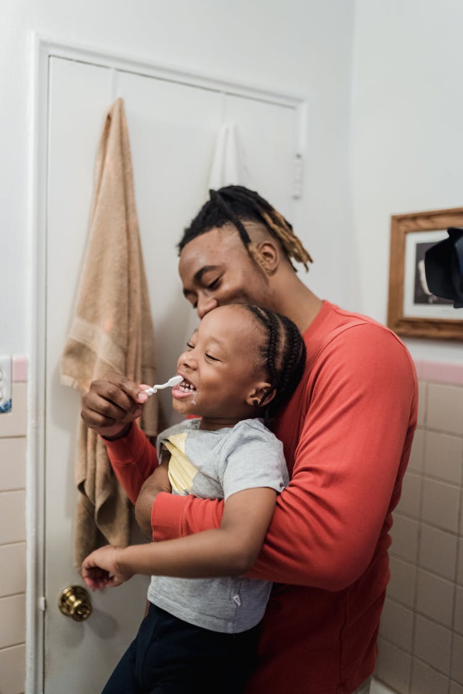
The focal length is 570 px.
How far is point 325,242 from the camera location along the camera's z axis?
1.82 meters

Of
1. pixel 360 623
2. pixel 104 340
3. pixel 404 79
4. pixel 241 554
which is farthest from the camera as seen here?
pixel 404 79

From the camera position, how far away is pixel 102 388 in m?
1.04

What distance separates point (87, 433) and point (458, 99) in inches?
49.6

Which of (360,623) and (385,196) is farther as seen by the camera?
(385,196)

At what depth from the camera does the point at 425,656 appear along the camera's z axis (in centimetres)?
159

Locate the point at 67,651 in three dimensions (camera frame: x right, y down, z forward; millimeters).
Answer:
(-425, 789, 1481)

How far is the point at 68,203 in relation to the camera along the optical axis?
4.61 feet

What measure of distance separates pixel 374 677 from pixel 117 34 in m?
1.94

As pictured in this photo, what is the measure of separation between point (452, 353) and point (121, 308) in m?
0.88

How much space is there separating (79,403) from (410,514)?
974mm

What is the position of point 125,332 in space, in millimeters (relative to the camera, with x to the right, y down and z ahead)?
(-254, -36, 1372)

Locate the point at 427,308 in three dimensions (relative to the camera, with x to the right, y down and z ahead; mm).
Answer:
(539, -107, 1571)

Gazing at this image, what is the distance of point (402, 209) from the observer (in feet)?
5.41

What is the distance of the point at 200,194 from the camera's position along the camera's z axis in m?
1.58

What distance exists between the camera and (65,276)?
1.42 meters

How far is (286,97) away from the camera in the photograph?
169cm

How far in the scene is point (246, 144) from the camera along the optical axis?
164 cm

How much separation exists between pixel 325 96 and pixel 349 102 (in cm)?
10

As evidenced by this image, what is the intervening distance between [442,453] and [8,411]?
1.13 metres

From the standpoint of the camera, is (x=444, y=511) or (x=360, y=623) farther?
(x=444, y=511)

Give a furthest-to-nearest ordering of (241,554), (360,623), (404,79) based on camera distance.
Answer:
(404,79) > (360,623) > (241,554)

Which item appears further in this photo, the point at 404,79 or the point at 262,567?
the point at 404,79
